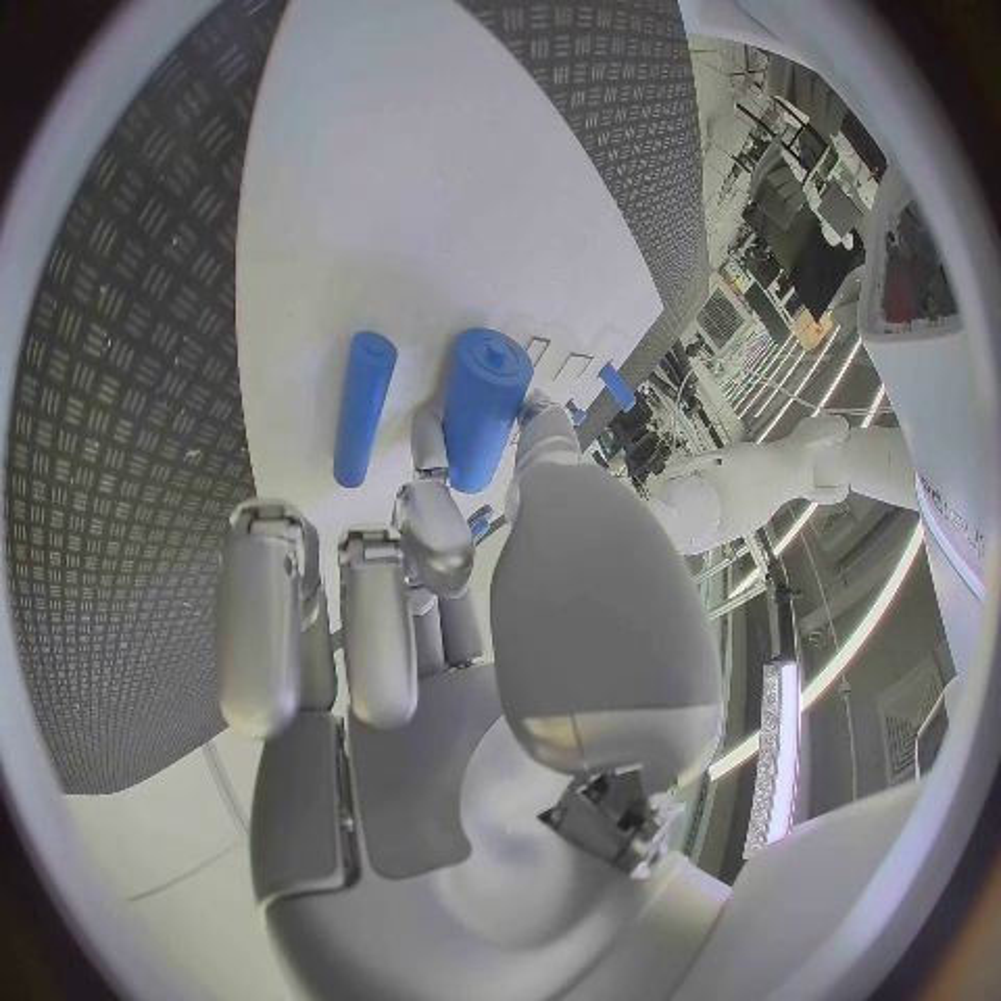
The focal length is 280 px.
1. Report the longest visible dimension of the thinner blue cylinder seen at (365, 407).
The longest visible dimension of the thinner blue cylinder seen at (365, 407) is 4.8 cm.
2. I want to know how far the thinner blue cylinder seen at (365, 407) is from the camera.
From the viewpoint of this photo, the thinner blue cylinder seen at (365, 407) is 7.8 cm away.
